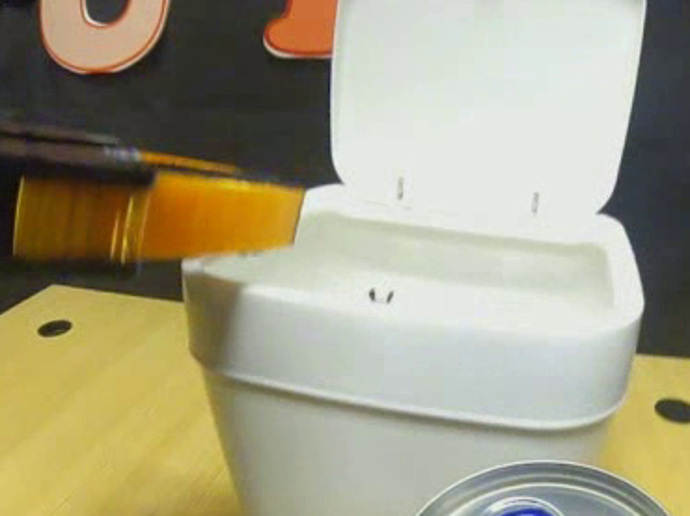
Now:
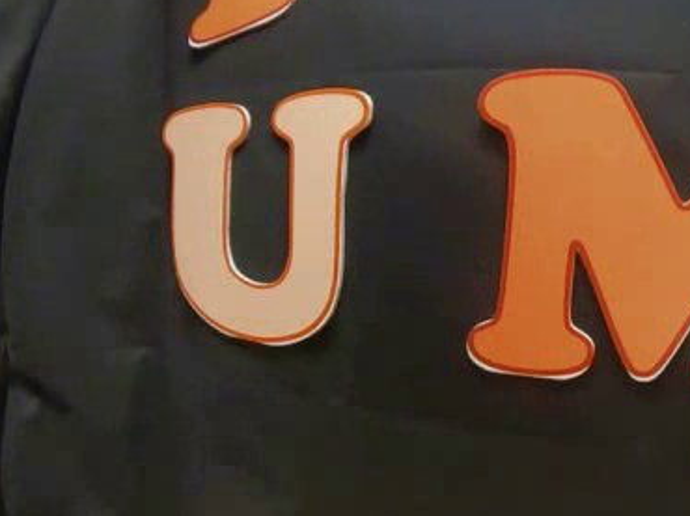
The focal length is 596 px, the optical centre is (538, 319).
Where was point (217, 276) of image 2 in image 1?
[72, 26]
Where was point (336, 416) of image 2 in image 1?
[166, 130]
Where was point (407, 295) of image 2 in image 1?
[221, 14]
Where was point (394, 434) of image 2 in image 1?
[211, 138]
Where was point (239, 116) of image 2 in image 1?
out of view
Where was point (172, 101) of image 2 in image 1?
out of view
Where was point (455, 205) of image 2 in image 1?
out of view
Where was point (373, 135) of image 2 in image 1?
out of view
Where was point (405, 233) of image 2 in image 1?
out of view
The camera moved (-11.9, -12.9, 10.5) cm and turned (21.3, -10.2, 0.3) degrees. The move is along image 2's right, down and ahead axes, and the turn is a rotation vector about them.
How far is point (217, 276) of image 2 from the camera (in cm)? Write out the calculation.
Same point in image 1: (72, 26)
Lens distortion: too large to triangulate
Estimated depth ≈ 58.8 cm
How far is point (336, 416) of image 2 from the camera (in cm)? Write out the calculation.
Same point in image 1: (166, 130)
Lens distortion: too large to triangulate
Estimated depth ≈ 59.6 cm
